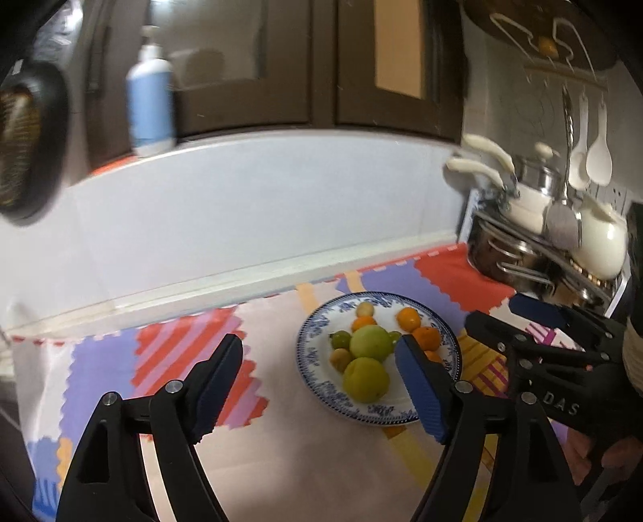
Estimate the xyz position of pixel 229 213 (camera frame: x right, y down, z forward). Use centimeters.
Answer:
(-11.7, -7.8, 30.3)

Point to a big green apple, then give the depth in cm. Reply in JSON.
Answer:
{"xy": [371, 341], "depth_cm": 26.4}

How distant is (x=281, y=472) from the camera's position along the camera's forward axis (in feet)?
0.572

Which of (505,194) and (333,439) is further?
(505,194)

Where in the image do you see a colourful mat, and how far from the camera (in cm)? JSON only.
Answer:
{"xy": [193, 349], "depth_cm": 29.4}

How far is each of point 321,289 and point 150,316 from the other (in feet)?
0.909

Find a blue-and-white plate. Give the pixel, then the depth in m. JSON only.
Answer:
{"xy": [318, 386], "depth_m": 0.249}

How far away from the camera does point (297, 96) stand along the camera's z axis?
306mm

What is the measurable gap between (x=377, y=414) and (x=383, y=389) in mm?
28

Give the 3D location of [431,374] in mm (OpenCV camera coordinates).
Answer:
(43, 39, 82)

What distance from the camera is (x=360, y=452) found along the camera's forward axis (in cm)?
19.3

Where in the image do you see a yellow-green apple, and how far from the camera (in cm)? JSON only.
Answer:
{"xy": [365, 380], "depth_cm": 22.7}

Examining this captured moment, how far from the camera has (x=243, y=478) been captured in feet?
0.538

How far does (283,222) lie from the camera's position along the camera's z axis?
343mm

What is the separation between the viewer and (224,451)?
18.6 cm

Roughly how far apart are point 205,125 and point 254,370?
1.109 feet

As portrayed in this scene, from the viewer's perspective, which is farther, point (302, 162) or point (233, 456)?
point (302, 162)

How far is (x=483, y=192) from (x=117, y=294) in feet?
2.344

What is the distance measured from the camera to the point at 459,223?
51.2 cm

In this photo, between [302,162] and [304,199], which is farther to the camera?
[304,199]

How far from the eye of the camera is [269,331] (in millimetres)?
329
